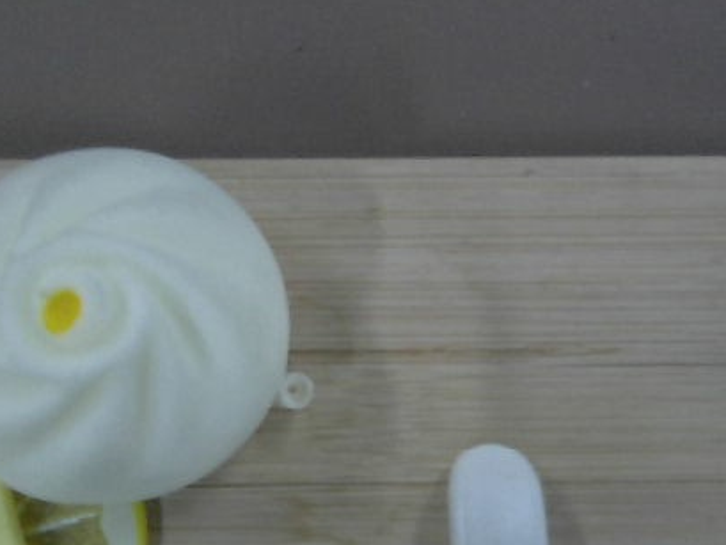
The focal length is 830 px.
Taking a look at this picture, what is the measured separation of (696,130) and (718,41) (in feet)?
0.067

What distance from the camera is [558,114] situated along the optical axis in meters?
0.178

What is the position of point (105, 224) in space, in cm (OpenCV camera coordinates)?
(-3.8, -0.7, 12.7)

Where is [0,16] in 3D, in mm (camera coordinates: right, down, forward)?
(-76, -54, 187)

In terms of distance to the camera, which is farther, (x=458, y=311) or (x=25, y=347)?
(x=458, y=311)

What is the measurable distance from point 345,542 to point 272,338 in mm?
45

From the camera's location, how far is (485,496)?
133mm

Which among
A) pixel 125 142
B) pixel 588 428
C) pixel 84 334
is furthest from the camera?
pixel 125 142

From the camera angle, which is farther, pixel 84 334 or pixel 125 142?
pixel 125 142

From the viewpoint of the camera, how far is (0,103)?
185 millimetres

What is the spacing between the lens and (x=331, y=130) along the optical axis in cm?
18.0

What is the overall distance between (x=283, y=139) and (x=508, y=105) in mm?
49

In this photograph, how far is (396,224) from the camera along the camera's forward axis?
0.161m

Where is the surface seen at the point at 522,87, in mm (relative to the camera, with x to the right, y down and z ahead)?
(35, -40, 179)

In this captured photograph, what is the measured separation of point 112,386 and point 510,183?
0.271 ft

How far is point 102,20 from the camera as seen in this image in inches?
7.31

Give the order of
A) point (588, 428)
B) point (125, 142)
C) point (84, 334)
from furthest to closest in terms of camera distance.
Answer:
point (125, 142) > point (588, 428) > point (84, 334)

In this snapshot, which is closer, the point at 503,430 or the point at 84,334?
the point at 84,334

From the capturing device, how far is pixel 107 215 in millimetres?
128

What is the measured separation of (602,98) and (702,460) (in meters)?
0.079

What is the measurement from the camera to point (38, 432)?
4.88 inches

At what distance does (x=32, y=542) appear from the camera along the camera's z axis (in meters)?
0.152

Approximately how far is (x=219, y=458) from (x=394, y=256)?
0.051 m
